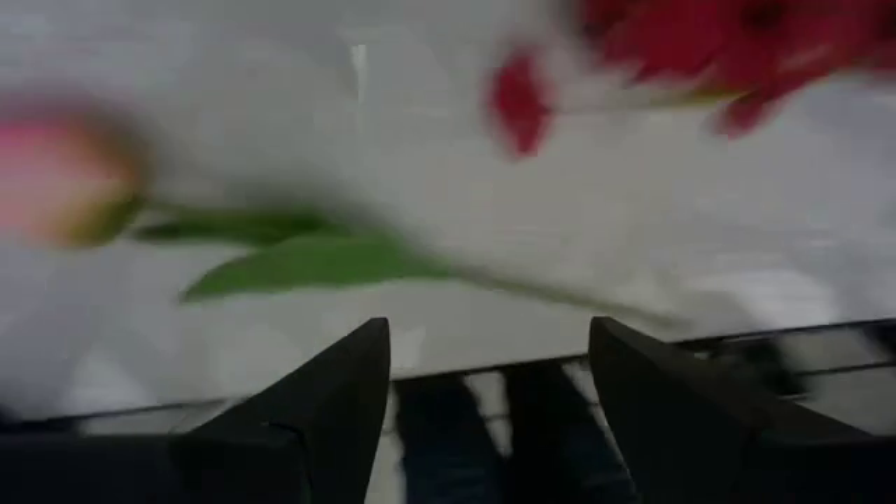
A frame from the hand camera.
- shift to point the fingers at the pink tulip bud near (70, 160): 13.4 cm left / 3.5 cm up
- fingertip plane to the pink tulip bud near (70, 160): 5.1 cm
